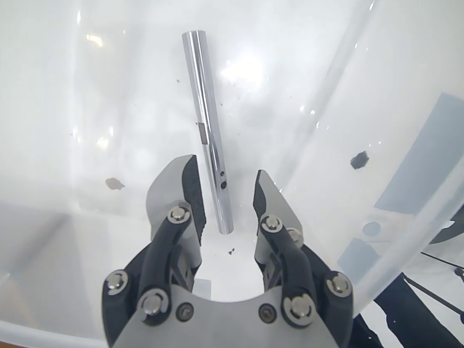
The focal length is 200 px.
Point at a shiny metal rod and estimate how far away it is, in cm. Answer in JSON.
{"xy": [195, 42], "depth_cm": 11.7}
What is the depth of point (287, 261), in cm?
7.3
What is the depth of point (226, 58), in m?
0.128
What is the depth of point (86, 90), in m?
0.131
